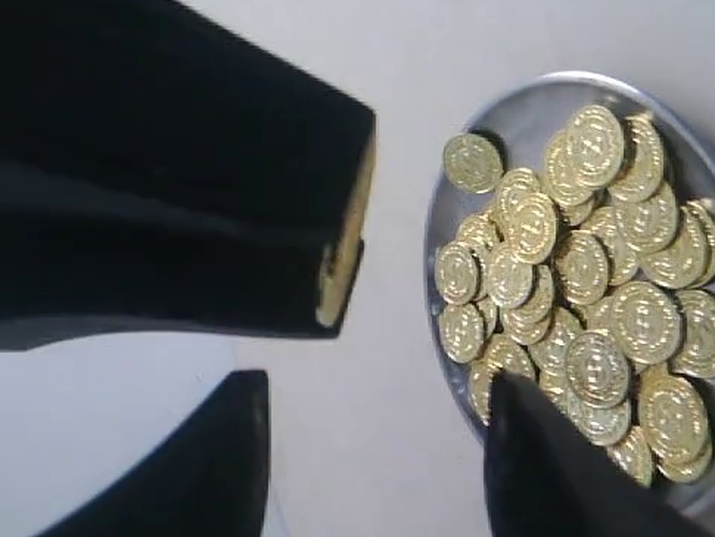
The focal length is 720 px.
Is the surface at (348,344) more remote from the camera than the surface at (556,235)? (Y/N) Y
The surface at (494,154): less than 20 centimeters from camera? (Y/N) N
Which of these two is further from the camera: the surface at (11,297), the surface at (56,394)? the surface at (56,394)
Could you estimate how far the surface at (394,222) is from the camera? 46.6 centimeters
Given 20 centimeters, is the surface at (608,185) nearer the camera than that? (Y/N) N
